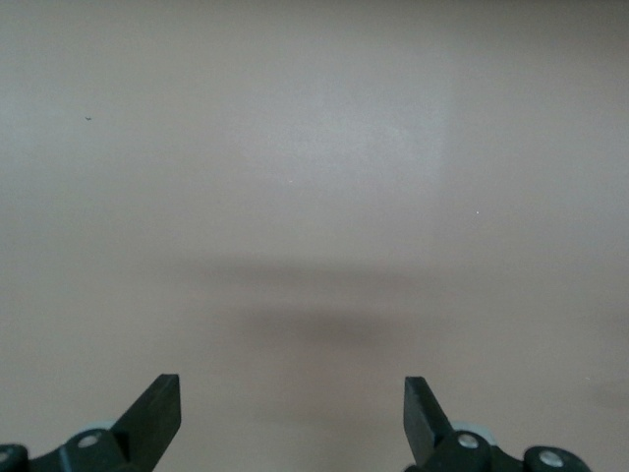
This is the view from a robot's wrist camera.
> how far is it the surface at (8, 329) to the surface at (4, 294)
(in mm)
57 mm
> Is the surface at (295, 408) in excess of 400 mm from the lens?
Yes
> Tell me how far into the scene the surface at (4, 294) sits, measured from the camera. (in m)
0.588 m
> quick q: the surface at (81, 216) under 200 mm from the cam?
No
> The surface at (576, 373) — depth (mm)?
572 mm
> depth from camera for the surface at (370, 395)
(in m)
0.588 m
